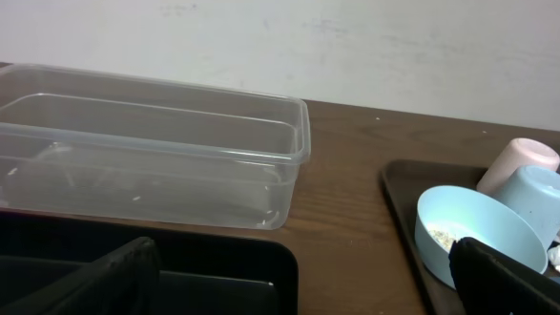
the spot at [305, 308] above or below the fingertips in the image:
below
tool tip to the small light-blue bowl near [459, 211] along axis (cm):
21.0
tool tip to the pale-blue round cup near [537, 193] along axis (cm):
18.2
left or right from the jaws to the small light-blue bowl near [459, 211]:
right
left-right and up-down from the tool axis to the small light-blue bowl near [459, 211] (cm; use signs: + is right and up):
(17.2, -15.0)
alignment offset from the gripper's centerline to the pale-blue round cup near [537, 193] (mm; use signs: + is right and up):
(229, -105)
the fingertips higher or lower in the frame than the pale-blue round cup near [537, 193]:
lower
